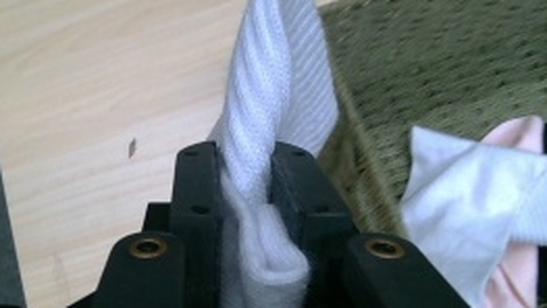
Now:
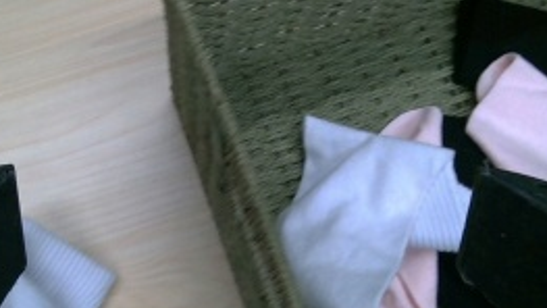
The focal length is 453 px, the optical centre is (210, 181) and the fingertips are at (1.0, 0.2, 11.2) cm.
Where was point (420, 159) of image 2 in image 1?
[522, 165]
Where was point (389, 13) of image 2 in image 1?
[492, 32]
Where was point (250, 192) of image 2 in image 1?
[382, 193]
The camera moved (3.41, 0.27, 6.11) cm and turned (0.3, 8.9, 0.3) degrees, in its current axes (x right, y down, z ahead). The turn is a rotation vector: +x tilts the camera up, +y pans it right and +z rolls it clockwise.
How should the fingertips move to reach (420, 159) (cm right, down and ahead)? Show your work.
Match in image 1: (522, 165)
Lens distortion: small
Corrected for the turn = (522, 165) rotated by (-0.3, -8.9, -0.3) degrees = (427, 167)
Parallax in y = 167 - 159 = 8 px, too small to triangulate
Estimated depth ~ 24.9 cm
Right of the camera = (x - centre x) * depth / focal length = (420 - 210) * 24.9 / 453 = 11.5 cm
Down from the camera = (y - centre y) * depth / focal length = (159 - 181) * 24.9 / 453 = -1.2 cm
From the fingertips = (right, down, depth) - fingertips = (11.5, -1.2, 24.9) - (1.0, 0.2, 11.2) = (10.5, -1.4, 13.7) cm
If I closed now, would that point be between the fingertips? no
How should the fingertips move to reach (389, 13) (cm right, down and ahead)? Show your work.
Match in image 1: (492, 32)
Lens distortion: small
Corrected for the turn = (492, 32) rotated by (-0.3, -8.9, -0.3) degrees = (401, 45)
Parallax in y = 45 - 13 = 32 px
Pixels from centre = 45 - 181 = -136 px
Depth = (focal length * move down - pixels from centre * move ahead) / parallax = (453 * 0.27 - (-136) * 6.11) / 32 = (122.31 - (-830.96)) / 32 = 953.27 / 32 = 29.8 cm
Right of the camera = (x - centre x) * depth / focal length = (389 - 210) * 29.8 / 453 = 11.8 cm
Down from the camera = (y - centre y) * depth / focal length = (13 - 181) * 29.8 / 453 = -11.1 cm
From the fingertips = (right, down, depth) - fingertips = (11.8, -11.1, 29.8) - (1.0, 0.2, 11.2) = (10.8, -11.3, 18.6) cm
If I closed now, would that point be between the fingertips? no
